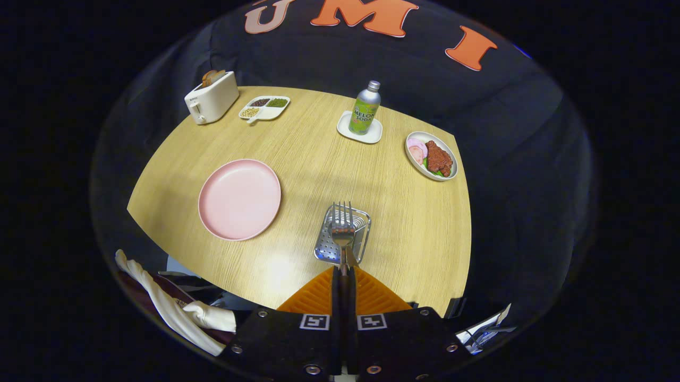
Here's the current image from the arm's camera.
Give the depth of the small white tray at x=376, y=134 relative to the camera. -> Relative to the camera, the small white tray at x=376, y=134 sits at a depth of 48.8 centimeters.
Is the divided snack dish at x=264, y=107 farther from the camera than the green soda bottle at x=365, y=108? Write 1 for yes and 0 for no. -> 1
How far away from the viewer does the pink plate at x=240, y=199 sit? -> From where the picture was taken, the pink plate at x=240, y=199 is about 33.5 centimeters away.
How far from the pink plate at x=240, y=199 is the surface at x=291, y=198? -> The real-world distance between the surface at x=291, y=198 and the pink plate at x=240, y=199 is approximately 11.9 centimeters.
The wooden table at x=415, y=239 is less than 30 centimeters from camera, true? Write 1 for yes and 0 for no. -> 0
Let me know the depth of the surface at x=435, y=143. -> In camera coordinates, the surface at x=435, y=143 has a depth of 48.0 centimeters.
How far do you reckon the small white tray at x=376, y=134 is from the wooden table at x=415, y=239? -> Going straight from the small white tray at x=376, y=134 to the wooden table at x=415, y=239 covers 35.6 centimeters.
